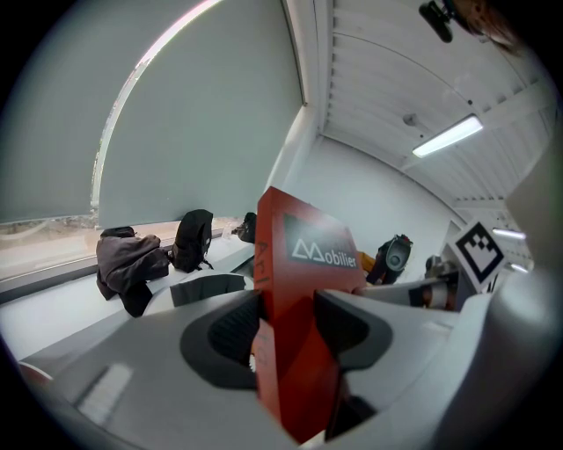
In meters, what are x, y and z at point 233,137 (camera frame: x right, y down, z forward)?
(-0.397, -0.662, 0.853)

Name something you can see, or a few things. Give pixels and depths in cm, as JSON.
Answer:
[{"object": "red book", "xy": [308, 263], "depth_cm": 12.9}]

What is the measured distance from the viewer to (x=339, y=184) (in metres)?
2.67

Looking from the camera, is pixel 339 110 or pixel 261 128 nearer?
pixel 261 128

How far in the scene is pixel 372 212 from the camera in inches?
102.05

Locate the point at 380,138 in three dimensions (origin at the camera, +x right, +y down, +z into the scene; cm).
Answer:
(188.1, -174.2, 203.7)

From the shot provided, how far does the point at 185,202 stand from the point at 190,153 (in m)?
0.31

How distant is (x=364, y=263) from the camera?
2.51 meters

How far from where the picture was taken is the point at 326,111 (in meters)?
1.92

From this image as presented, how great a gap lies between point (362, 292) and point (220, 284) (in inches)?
32.13

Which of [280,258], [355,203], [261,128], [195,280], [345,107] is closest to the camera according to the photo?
[280,258]

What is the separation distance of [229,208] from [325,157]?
2418 millimetres

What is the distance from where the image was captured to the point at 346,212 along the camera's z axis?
8.823 feet

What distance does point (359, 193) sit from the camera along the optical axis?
102.92 inches

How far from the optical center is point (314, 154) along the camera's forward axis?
2701 mm

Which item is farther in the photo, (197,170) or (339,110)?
(339,110)

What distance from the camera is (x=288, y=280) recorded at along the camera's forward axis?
0.11 meters

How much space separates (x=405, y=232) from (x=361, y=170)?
1.79 metres
